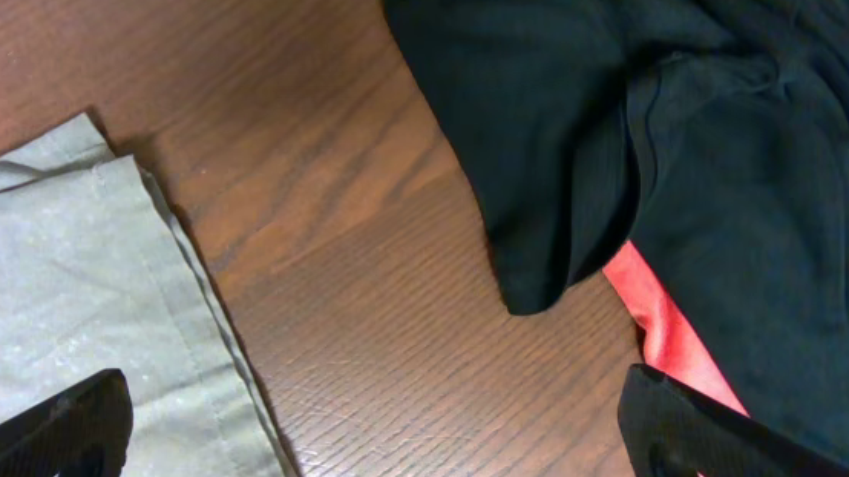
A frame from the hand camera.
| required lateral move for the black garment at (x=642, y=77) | right |
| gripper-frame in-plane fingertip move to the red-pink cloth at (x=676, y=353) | 6.0 inches to the right; 3.6 inches down |
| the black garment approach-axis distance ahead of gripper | 6.8 inches |
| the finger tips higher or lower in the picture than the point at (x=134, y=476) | higher |
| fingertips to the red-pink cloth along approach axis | 5.1 inches |
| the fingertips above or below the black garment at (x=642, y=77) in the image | below |
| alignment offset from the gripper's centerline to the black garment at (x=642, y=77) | 5.1 inches to the right; 1.5 inches up |
